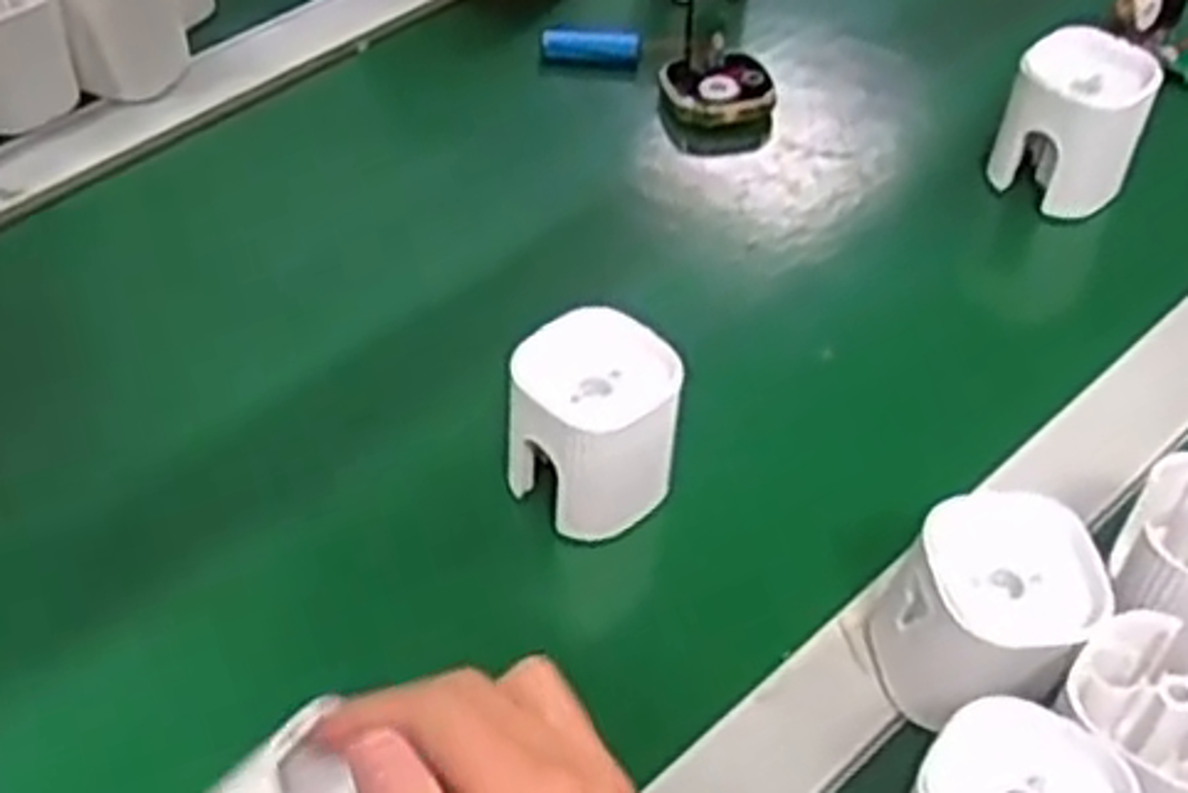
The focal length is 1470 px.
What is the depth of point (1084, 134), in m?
0.66
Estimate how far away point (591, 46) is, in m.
0.77
